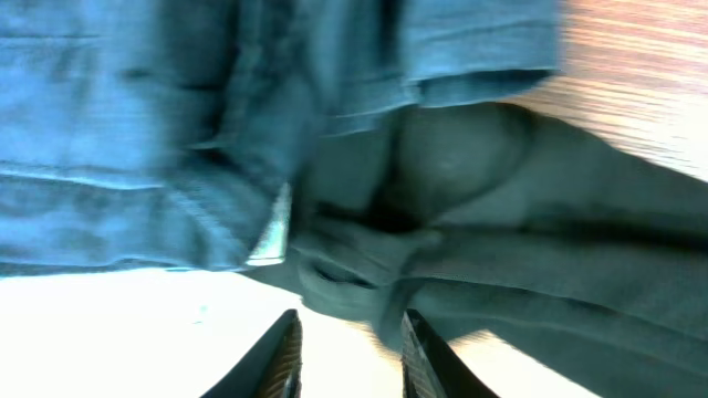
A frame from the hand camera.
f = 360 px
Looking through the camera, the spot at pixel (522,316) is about 18 cm away.
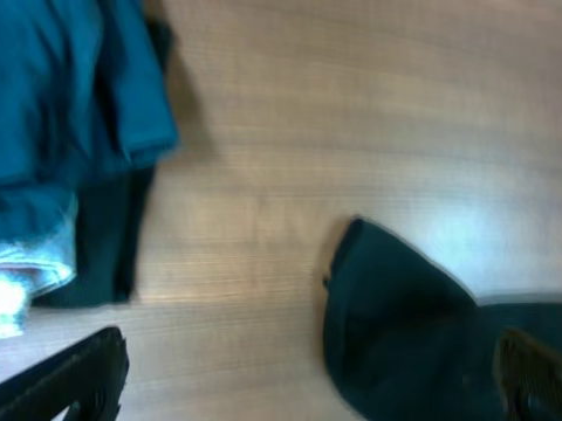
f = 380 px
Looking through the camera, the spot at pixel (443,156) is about 43 cm away.
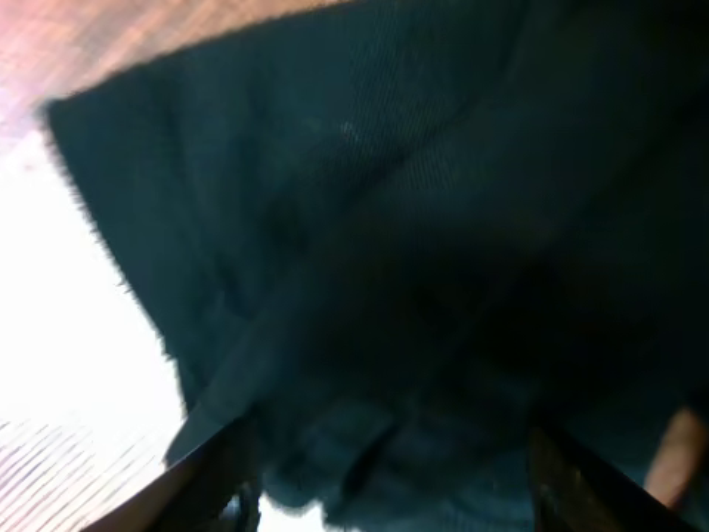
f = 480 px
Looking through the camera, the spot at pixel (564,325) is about 11 cm away.
